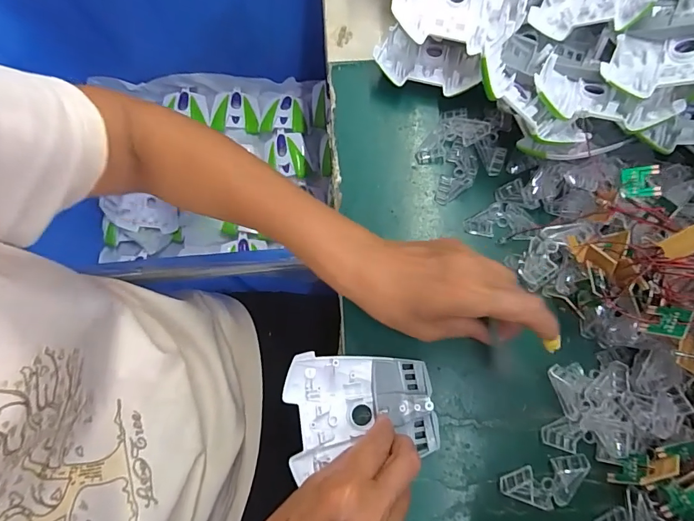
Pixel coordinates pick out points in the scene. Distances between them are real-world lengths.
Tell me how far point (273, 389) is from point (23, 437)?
0.842ft

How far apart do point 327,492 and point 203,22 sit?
753mm

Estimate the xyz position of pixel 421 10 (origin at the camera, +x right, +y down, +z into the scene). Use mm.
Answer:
(66, -220, 364)

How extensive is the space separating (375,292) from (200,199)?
0.555 ft

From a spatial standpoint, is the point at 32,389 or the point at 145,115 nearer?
the point at 32,389

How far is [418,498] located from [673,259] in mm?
249

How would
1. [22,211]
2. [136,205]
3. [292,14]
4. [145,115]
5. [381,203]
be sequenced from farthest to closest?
[136,205] → [292,14] → [381,203] → [145,115] → [22,211]

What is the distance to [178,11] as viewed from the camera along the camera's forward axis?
2.308ft

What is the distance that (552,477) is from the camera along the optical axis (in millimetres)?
303

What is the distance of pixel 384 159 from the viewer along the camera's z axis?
0.39m

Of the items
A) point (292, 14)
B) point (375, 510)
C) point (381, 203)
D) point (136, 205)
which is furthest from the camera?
point (136, 205)

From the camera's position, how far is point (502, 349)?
333 mm

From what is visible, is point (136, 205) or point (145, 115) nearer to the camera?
point (145, 115)

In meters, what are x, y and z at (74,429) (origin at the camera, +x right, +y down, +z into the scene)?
(-0.182, 0.114, 0.295)

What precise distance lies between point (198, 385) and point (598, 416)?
0.35 m

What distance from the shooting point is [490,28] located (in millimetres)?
357

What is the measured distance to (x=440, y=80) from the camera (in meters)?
0.39

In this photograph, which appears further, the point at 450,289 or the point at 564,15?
the point at 564,15

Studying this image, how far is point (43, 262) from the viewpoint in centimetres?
31.1

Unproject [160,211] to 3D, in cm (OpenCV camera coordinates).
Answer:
(-34.0, -9.0, 79.5)

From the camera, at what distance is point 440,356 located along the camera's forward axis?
338 mm

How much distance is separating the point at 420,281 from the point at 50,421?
237 millimetres

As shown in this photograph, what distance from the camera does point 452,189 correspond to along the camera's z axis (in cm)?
37.4
